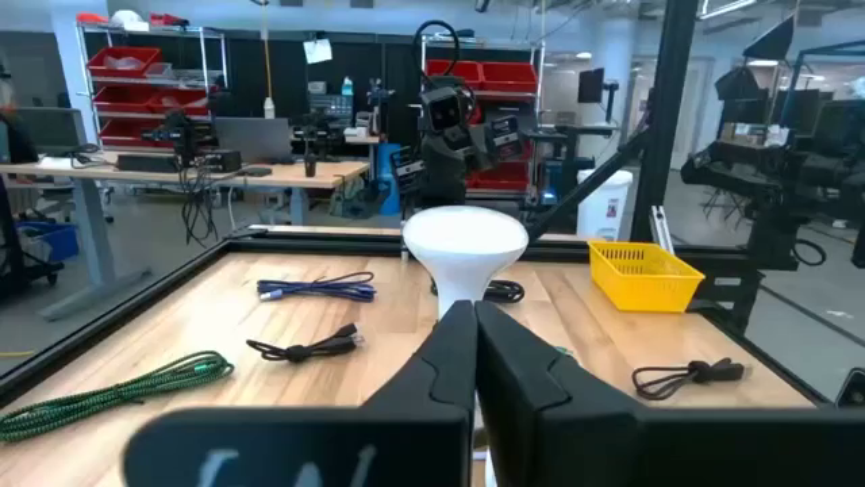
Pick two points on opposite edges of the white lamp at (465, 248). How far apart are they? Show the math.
Physical size: about 8.2 cm
Edge pixels: (425, 267), (521, 223)
Apparent size = sqrt((521 - 425)^2 + (267 - 223)^2) = 106 px
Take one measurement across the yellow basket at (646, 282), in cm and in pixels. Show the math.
Physical size: about 14.9 cm
Edge pixels: (592, 275), (702, 279)
Apparent size = sqrt((702 - 592)^2 + (279 - 275)^2) = 110 px
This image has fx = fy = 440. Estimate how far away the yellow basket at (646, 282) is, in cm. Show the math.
Distance = focal length * physical size / apparent size = 440 * 14.9 / 110 = 59.6 cm
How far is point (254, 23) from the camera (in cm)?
454.6
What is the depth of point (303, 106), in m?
4.57
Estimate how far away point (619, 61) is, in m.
4.54
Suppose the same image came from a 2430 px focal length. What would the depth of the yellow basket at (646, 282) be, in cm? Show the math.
Distance = focal length * physical size / apparent size = 2430 * 14.9 / 110 = 329.2 cm
